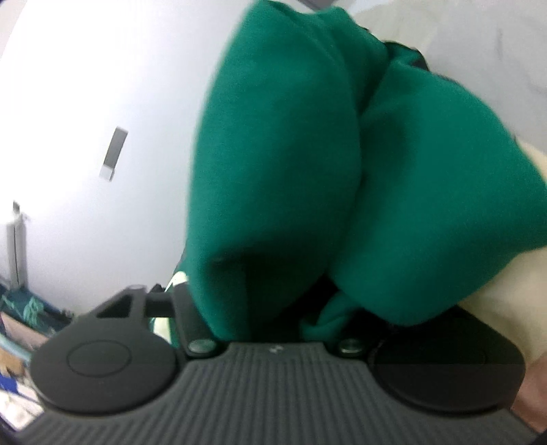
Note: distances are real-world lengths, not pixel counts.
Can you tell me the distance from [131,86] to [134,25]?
440mm

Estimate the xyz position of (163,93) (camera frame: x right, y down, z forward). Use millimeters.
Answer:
(-705, -758, 1360)

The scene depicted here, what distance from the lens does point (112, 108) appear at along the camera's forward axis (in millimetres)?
1295

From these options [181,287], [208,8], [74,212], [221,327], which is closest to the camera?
[221,327]

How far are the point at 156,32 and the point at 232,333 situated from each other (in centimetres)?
178.8

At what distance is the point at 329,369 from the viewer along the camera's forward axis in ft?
0.164

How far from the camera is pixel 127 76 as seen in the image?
4.083 ft

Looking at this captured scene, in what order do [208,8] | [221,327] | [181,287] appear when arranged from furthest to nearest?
1. [208,8]
2. [181,287]
3. [221,327]

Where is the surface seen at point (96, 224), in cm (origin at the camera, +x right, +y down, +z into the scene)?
(-130.5, 7.2, 153.2)

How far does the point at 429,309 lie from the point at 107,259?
2099 mm

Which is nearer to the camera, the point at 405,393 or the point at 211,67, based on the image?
the point at 405,393

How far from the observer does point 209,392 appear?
0.138 feet

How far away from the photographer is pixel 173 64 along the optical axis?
1300mm

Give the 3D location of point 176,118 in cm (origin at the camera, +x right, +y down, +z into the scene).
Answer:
(-62.2, -60.5, 144.3)

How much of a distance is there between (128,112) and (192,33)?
649mm

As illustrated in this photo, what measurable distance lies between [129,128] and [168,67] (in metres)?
0.461

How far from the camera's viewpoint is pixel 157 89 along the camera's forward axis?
4.384 ft

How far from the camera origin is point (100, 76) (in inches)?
46.63

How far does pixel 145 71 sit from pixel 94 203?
0.962m

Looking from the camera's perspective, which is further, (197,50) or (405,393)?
(197,50)

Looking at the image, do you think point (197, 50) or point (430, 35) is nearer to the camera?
point (430, 35)

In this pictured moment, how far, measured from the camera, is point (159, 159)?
150.8 centimetres

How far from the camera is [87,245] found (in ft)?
5.115
